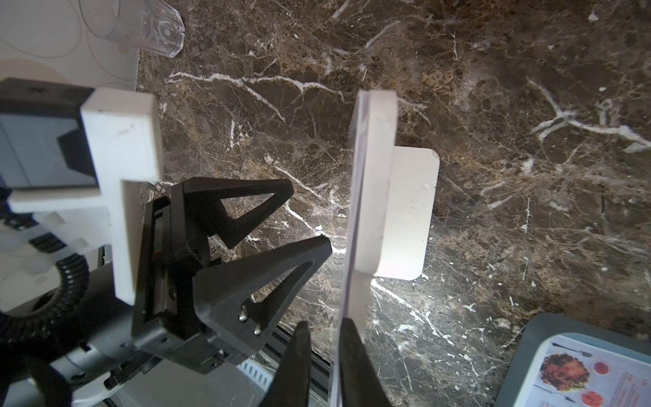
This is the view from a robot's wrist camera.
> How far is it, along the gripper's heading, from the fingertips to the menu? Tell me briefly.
75 millimeters.
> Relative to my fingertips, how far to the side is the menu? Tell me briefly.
Something like 266 millimeters right.
